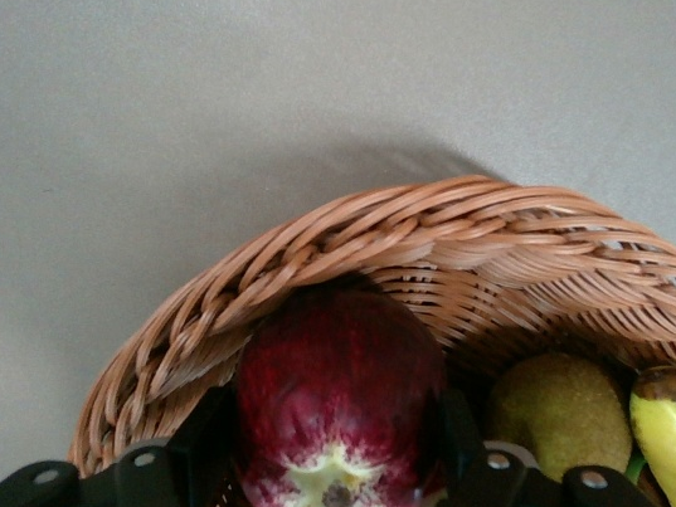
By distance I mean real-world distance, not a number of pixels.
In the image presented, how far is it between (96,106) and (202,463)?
13.1 cm

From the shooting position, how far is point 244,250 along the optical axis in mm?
130

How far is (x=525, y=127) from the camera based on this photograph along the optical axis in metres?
0.190

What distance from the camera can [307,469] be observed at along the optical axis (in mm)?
123

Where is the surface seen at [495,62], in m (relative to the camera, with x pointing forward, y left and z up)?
(0.183, -0.061, 0.074)

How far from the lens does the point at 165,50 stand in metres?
0.177

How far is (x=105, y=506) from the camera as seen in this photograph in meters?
0.107

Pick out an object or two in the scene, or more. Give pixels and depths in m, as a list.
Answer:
- small dark-red apple [336,420]: 0.121 m

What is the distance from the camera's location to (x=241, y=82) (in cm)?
18.1

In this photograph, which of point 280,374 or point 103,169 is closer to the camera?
point 280,374

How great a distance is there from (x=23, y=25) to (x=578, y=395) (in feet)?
0.761

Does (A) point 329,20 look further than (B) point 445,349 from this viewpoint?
No

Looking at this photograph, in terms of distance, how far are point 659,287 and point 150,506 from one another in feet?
0.486

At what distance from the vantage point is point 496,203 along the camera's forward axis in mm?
130

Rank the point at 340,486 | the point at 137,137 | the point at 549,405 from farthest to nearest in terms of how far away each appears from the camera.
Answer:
the point at 137,137, the point at 549,405, the point at 340,486

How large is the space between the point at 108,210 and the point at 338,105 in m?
0.097

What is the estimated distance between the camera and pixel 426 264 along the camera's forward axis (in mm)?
183

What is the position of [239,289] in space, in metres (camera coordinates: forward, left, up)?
(0.132, 0.026, -0.010)
